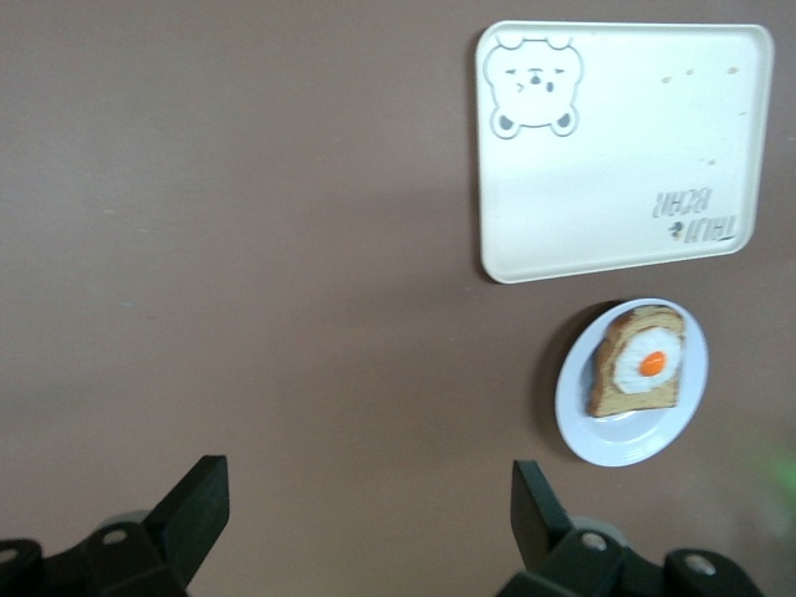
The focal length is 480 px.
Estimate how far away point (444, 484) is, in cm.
58.6
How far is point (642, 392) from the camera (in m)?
0.593
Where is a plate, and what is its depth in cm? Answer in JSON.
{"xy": [620, 440], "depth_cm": 61.5}
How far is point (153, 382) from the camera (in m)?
0.468
